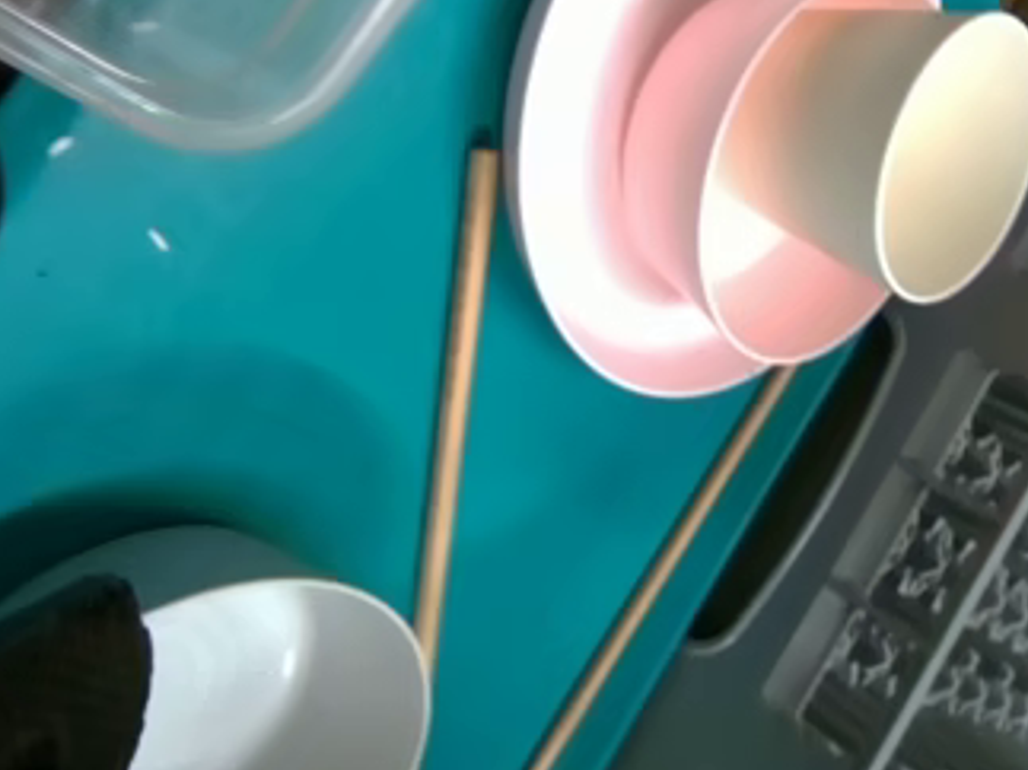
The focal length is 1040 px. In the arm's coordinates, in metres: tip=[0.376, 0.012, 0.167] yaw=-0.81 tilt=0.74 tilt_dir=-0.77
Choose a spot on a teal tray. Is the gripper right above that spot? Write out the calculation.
Teal tray: pixel (144, 389)
Going straight down, the gripper lands at: (75, 166)
Error right in the image ≈ 0.003 m
Error up in the image ≈ -0.056 m
Image right, in the arm's axes = (cos(yaw), sin(yaw)) = (cos(-0.81), sin(-0.81)) = (0.689, -0.724)
Image up, in the arm's axes = (-sin(yaw), cos(yaw)) = (0.724, 0.689)
Move = error right × image right + error up × image up = 0.003 × (0.689, -0.724) + (-0.056) × (0.724, 0.689) = (-0.038, -0.041) m
Goal = tip + move = (0.376, 0.012) + (-0.038, -0.041) = (0.338, -0.029) m
Length of the move = √((-0.038)² + (-0.041)²) = 0.056 m
Lined up (within 0.02 m)? 0.056 ≥ 0.02, so no
